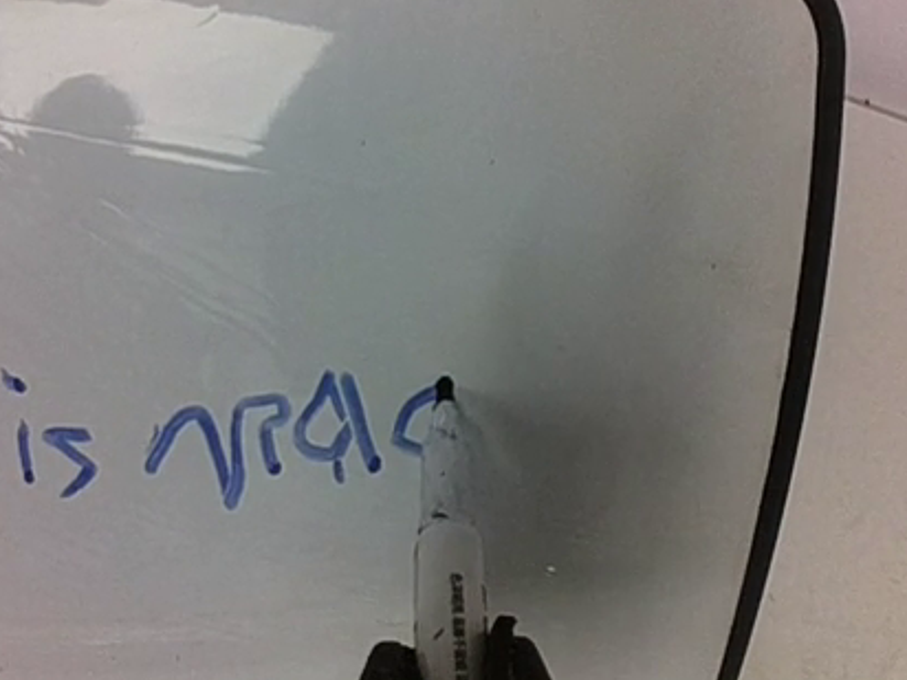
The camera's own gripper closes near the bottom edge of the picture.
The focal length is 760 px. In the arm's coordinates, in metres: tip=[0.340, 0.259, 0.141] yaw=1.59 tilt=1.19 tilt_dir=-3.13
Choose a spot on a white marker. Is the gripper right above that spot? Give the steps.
White marker: pixel (452, 621)
Where the gripper would land: (465, 674)
Error right in the image ≈ -0.002 m
Error up in the image ≈ 0.004 m
Image right, in the arm's axes = (cos(yaw), sin(yaw)) = (cos(1.59), sin(1.59)) = (-0.019, 1.000)
Image up, in the arm's axes = (-sin(yaw), cos(yaw)) = (-1.000, -0.019)
Move = error right * image right + error up * image up = -0.002 * (-0.019, 1.000) + 0.004 * (-1.000, -0.019) = (-0.004, -0.002) m
Target = tip + move = (0.340, 0.259) + (-0.004, -0.002) = (0.336, 0.257) m
Length of the move = sqrt((-0.004)^2 + (-0.002)^2) = 0.004 m
Lined up (within 0.02 m)? 0.004 < 0.02, so yes
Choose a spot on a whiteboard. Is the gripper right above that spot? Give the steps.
Whiteboard: pixel (139, 223)
Where the gripper would land: (465, 674)
Error right in the image ≈ -0.054 m
Error up in the image ≈ 0.064 m
Image right, in the arm's axes = (cos(yaw), sin(yaw)) = (cos(1.59), sin(1.59)) = (-0.019, 1.000)
Image up, in the arm's axes = (-sin(yaw), cos(yaw)) = (-1.000, -0.019)
Move = error right * image right + error up * image up = -0.054 * (-0.019, 1.000) + 0.064 * (-1.000, -0.019) = (-0.063, -0.055) m
Target = tip + move = (0.340, 0.259) + (-0.063, -0.055) = (0.277, 0.204) m
Length of the move = sqrt((-0.063)^2 + (-0.055)^2) = 0.084 m
Lined up (within 0.02 m)? 0.084 >= 0.02, so no
